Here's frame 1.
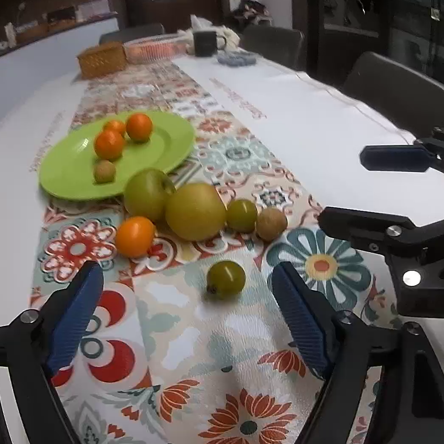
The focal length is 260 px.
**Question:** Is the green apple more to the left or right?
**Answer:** left

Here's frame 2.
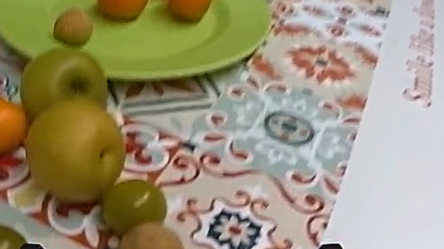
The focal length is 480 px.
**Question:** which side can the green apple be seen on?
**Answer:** left

